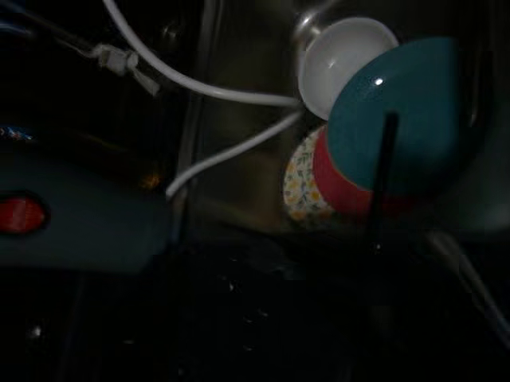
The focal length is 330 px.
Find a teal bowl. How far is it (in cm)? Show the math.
Position in the image: (411, 81)
Edge pixels: (329, 120), (459, 115)
Span in pixels = sqrt((459 - 329)^2 + (120 - 115)^2) = 130 px
Actual span: about 15.9 cm
Distance = focal length * actual span / span in pixels = 330 * 15.9 / 130 = 40.4 cm
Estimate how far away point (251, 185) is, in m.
0.480
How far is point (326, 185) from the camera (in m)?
0.443
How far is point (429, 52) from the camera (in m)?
0.387
